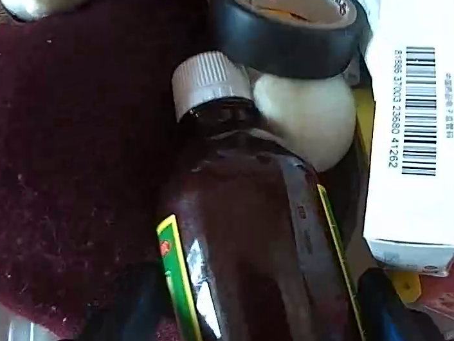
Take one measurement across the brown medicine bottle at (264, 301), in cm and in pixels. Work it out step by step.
True span ~ 4.6 cm
Edge pixels: (179, 323), (348, 280)
Span in pixels = sqrt((348 - 179)**2 + (323 - 280)**2) = 174 px
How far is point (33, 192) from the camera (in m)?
0.10
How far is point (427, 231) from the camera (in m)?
0.08
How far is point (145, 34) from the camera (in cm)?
13.2
